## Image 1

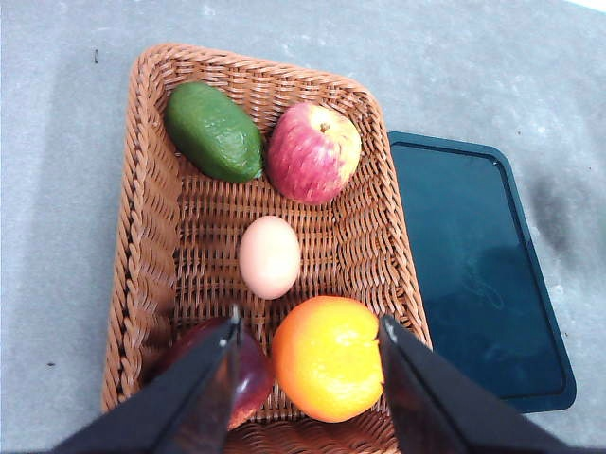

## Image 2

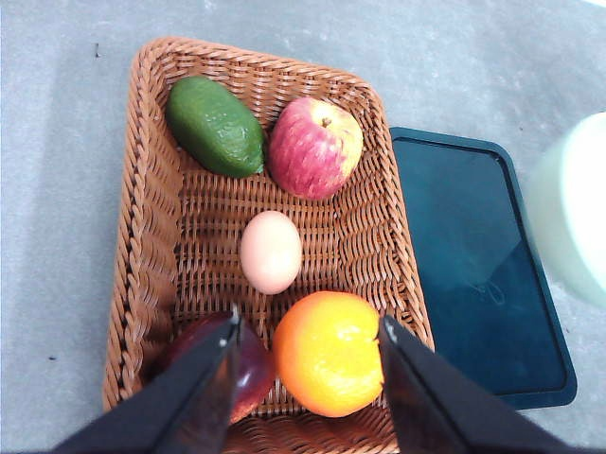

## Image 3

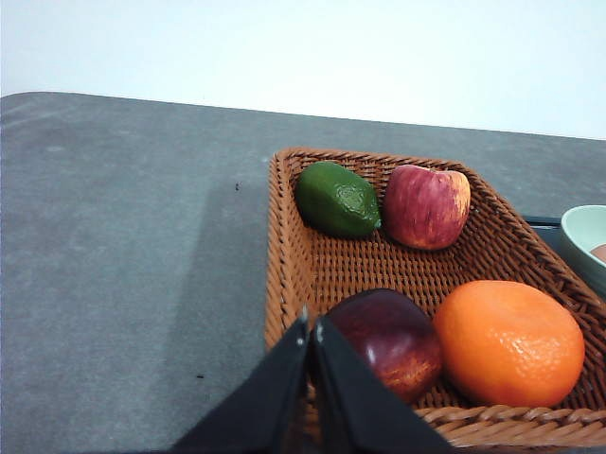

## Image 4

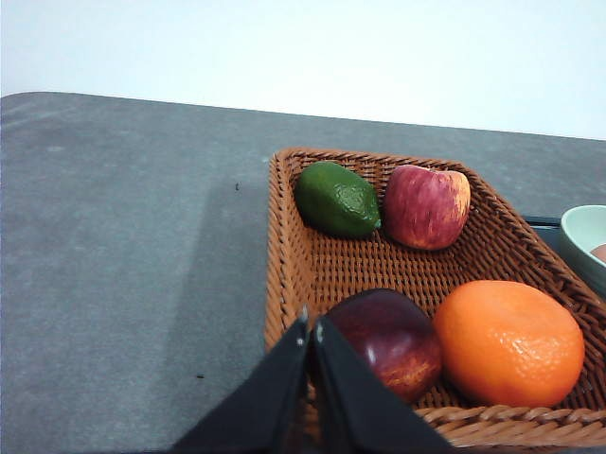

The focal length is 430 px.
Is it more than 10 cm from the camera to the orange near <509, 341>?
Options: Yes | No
Yes
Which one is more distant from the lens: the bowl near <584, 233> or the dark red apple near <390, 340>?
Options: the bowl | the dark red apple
the bowl
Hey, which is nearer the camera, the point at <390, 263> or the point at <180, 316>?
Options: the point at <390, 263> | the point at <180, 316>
the point at <180, 316>
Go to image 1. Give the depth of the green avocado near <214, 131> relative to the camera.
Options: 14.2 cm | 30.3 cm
30.3 cm
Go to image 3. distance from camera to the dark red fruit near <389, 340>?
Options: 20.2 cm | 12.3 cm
20.2 cm
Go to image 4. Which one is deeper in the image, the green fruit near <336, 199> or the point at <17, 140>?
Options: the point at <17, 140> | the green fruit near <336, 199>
the point at <17, 140>
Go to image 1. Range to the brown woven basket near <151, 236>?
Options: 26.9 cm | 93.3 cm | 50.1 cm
26.9 cm
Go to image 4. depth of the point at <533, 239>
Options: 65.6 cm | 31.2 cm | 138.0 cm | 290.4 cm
31.2 cm
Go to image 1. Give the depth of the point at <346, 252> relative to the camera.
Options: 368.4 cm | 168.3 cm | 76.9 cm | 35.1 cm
35.1 cm
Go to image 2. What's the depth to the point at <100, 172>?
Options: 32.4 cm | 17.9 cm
32.4 cm
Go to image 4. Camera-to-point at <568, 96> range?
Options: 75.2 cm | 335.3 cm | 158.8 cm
75.2 cm
